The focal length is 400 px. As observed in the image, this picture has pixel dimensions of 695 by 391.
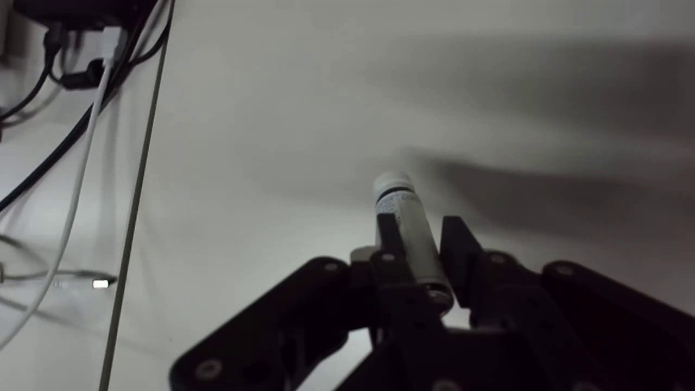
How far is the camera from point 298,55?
12.95 inches

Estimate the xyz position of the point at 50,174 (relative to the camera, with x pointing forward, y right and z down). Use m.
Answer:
(0.399, -0.299, -0.023)

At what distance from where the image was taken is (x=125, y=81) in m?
0.377

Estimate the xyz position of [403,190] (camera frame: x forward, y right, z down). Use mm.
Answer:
(197, 27, -4)

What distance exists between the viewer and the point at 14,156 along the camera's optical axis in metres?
0.412

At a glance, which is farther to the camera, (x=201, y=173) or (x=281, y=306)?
(x=201, y=173)

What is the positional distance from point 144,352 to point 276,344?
333 millimetres

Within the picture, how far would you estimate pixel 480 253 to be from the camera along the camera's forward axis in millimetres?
133

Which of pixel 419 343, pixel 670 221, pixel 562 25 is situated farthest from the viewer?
pixel 562 25

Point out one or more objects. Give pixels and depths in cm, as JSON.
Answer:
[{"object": "small white bottle", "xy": [417, 233], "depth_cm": 16.6}]

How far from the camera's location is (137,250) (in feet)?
1.197

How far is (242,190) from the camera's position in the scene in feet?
1.108

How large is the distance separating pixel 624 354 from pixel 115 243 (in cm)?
39.4

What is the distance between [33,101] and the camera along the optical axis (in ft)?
1.339

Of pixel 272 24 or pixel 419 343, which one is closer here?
pixel 419 343

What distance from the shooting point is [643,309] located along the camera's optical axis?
0.103 meters

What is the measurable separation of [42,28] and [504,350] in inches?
20.35

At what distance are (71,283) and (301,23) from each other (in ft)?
1.064
